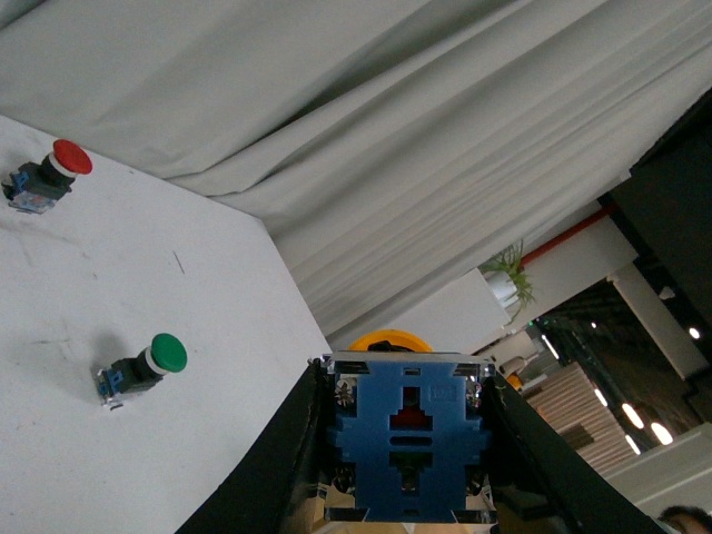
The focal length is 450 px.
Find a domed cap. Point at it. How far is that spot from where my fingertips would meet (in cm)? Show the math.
Where the fingertips would meet: at (396, 366), depth ≈ 10.2 cm
Domed cap: at (169, 353), depth ≈ 38.3 cm
Ahead = object depth - fingertip depth = 38.3 - 10.2 = 28.1 cm
Right of the fingertips ≈ -17.1 cm
Down from the fingertips ≈ 4.8 cm
Straight-line distance = sqrt(ahead^2 + right^2 + down^2) = sqrt(28.1^2 + (-17.1)^2 + 4.8^2) = 33.2 cm
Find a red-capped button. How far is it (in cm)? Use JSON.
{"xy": [72, 158], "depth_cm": 41.3}
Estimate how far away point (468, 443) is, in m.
0.083
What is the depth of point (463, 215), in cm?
145.5
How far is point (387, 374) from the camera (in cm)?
8.5
